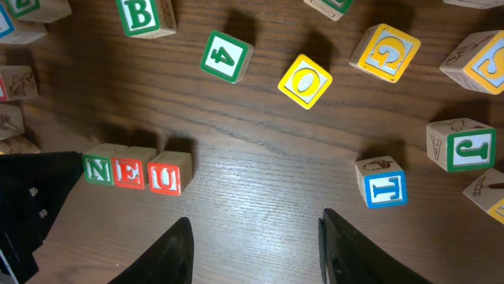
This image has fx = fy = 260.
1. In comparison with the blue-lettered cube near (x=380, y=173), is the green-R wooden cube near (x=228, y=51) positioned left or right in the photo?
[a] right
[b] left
b
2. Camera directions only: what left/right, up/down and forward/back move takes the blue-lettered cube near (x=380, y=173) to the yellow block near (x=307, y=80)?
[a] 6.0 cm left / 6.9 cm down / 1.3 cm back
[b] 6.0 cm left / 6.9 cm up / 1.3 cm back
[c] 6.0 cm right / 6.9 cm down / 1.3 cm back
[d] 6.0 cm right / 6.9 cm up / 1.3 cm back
b
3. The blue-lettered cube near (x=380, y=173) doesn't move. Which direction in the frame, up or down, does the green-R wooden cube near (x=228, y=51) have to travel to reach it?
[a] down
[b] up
a
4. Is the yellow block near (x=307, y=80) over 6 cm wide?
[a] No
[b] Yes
a
